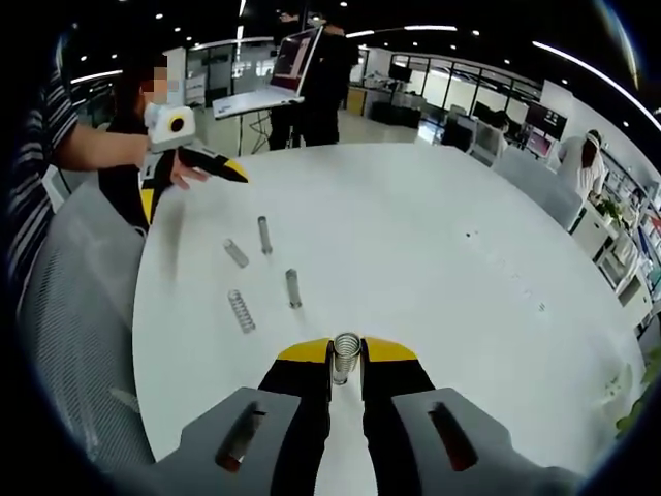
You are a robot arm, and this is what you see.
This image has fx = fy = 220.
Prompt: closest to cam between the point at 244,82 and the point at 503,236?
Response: the point at 503,236

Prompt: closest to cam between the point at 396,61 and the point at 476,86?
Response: the point at 476,86

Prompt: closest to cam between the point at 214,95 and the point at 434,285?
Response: the point at 434,285

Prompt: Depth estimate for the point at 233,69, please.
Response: 3.3 m

